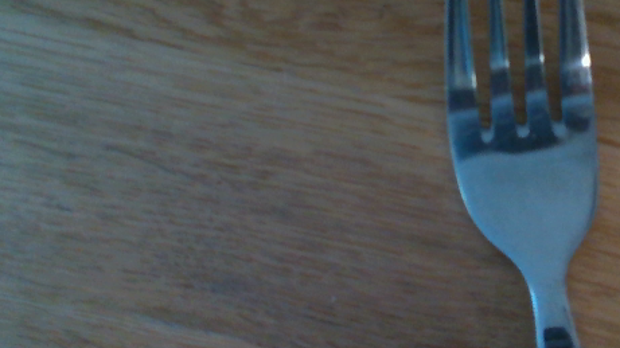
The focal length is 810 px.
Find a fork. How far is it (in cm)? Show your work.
Position in the image: (526, 175)
Edge pixels: (455, 167), (596, 156)
Size in pixels = sqrt((596 - 455)^2 + (167 - 156)^2) = 141 px
True size ≈ 2.8 cm
Distance from the camera = focal length * true size / size in pixels = 810 * 2.8 / 141 = 16.1 cm
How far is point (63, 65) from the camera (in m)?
0.17
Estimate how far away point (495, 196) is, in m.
0.16
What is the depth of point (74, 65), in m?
0.17
